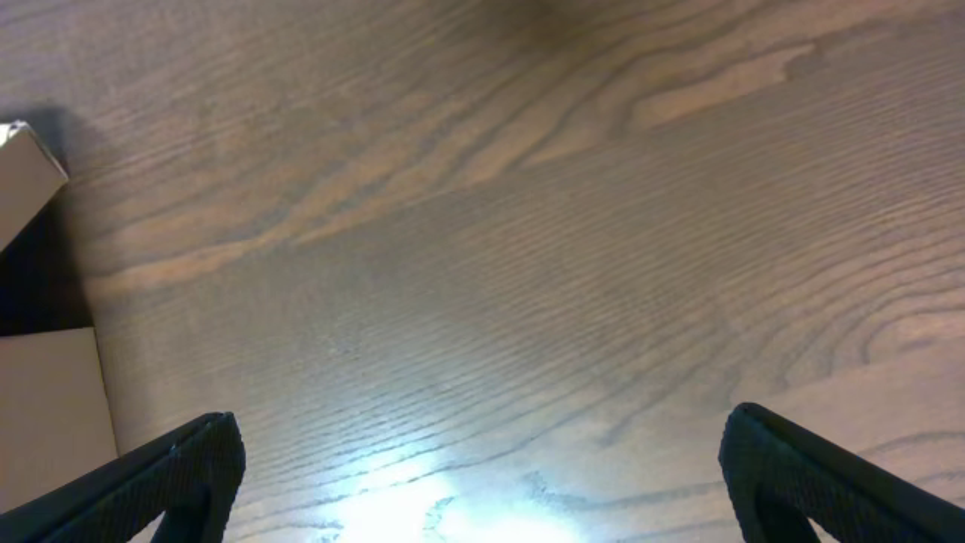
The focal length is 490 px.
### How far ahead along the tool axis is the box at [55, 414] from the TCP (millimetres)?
about 143 mm

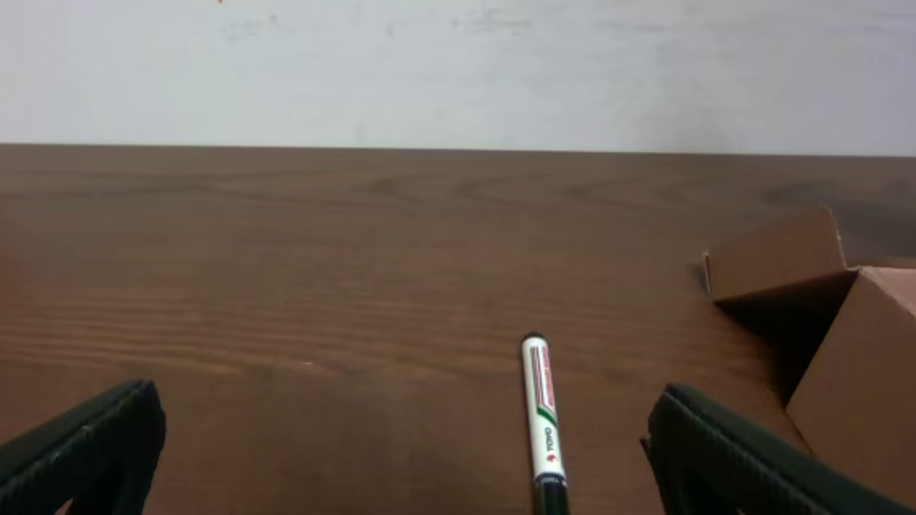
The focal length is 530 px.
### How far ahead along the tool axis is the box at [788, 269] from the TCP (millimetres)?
about 186 mm

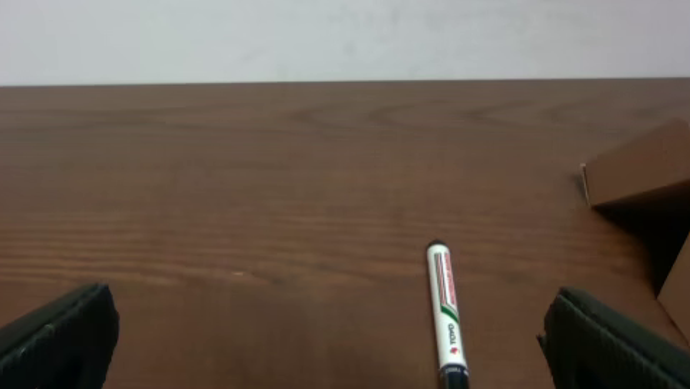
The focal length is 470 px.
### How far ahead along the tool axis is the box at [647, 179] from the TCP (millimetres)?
about 197 mm

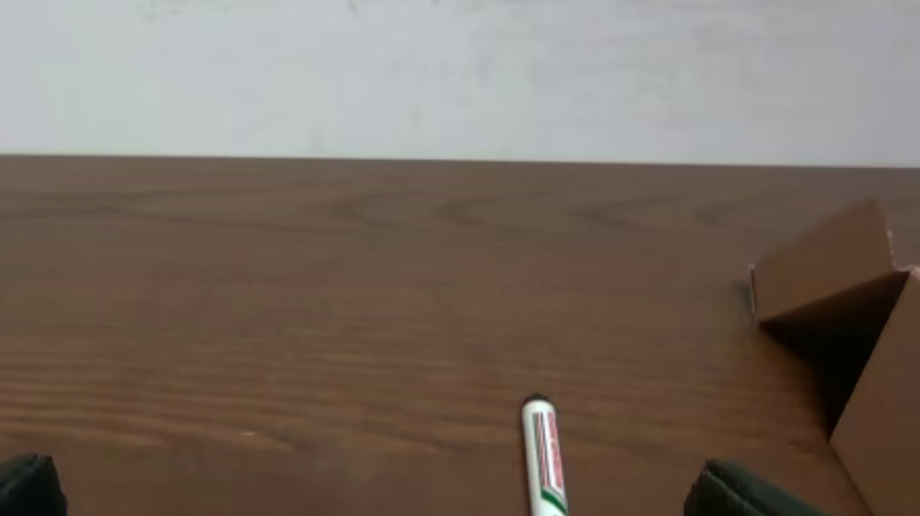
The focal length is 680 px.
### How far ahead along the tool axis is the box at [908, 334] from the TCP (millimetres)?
about 157 mm

